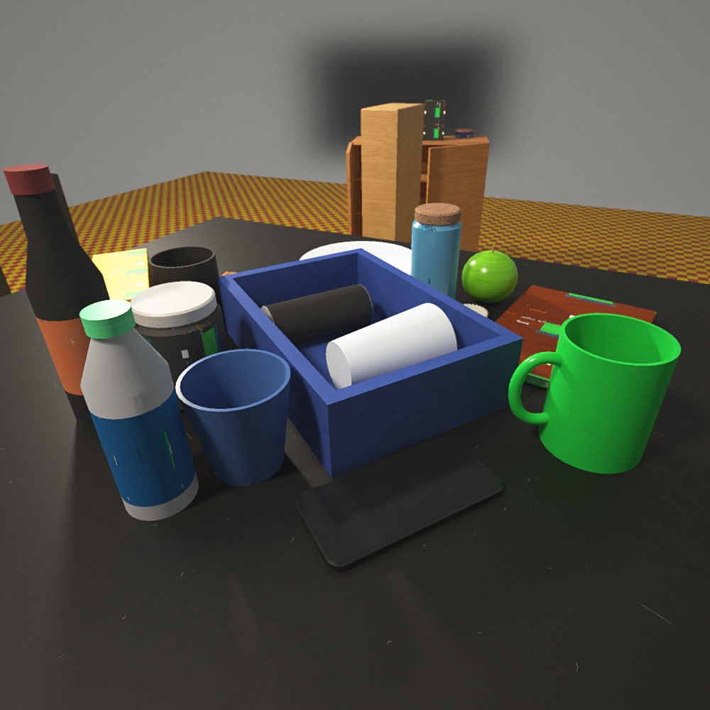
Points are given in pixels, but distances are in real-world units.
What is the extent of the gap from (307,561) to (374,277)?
388 millimetres

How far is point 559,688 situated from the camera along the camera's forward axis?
26.8 centimetres

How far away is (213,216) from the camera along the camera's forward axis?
4.411 m

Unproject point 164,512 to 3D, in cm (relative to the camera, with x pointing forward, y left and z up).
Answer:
(37.2, 14.4, -11.9)

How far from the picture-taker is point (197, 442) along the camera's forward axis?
1.472 feet

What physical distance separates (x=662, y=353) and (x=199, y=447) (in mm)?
399

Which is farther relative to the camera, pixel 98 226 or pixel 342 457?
pixel 98 226

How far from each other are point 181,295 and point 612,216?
4.501 metres

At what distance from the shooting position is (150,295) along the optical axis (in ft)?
1.538

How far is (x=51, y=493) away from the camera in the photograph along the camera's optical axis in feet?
1.309

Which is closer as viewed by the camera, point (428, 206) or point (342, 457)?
point (342, 457)

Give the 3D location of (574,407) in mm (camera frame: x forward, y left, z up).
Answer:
(391, -174, -42)

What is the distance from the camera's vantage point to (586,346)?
43.7 centimetres

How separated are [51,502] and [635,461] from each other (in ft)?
1.555

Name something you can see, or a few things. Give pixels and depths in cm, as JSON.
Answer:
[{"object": "cup", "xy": [390, 345], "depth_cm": 46.6}, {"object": "jar", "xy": [437, 246], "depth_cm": 61.6}]

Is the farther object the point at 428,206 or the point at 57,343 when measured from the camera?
the point at 428,206

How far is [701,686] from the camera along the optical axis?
0.268 meters

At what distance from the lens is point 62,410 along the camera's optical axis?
0.495 metres
